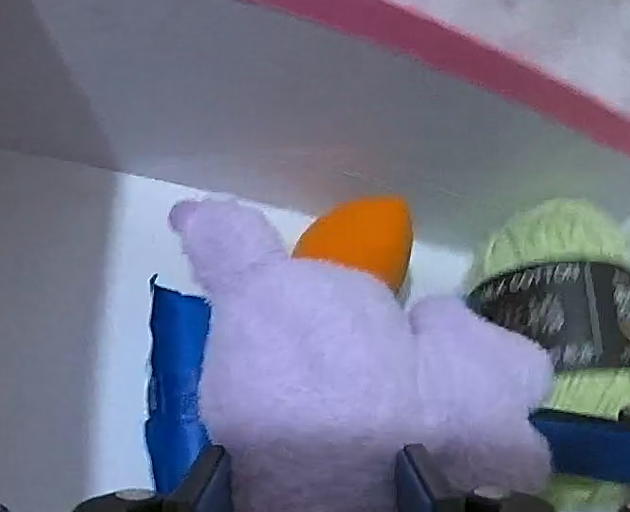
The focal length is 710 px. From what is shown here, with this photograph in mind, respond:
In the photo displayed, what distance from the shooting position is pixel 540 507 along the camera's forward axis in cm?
9.3

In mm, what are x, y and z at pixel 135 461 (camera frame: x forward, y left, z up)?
(196, 53, -60)

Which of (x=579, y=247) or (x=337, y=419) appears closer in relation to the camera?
(x=337, y=419)

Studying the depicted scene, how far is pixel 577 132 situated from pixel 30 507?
20.9 centimetres

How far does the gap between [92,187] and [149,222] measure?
0.077 ft

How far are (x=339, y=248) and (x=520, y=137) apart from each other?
0.238 feet

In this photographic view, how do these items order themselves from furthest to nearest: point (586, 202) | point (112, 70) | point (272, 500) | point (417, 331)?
point (586, 202) > point (112, 70) > point (417, 331) > point (272, 500)

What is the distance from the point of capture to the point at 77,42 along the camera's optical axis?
18.2 cm

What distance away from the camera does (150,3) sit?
0.173 m

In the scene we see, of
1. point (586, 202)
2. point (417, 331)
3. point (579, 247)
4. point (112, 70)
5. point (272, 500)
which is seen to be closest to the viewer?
point (272, 500)

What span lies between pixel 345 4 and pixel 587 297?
126 mm

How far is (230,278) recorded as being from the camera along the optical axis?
154 millimetres

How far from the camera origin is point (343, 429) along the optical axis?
0.462 feet

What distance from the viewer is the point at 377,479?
143 mm

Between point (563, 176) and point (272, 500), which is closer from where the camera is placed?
point (272, 500)

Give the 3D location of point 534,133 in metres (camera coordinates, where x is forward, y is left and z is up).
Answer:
(0.228, -0.074, 0.042)

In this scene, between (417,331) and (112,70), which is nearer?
(417,331)

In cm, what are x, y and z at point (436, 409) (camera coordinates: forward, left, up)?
(15.5, -2.8, -3.4)

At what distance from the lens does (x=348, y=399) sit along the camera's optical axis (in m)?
0.143

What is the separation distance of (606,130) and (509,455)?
123 mm

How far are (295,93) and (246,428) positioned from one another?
4.27 inches

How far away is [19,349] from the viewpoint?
19.5cm

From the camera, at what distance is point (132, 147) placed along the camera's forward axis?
228 mm
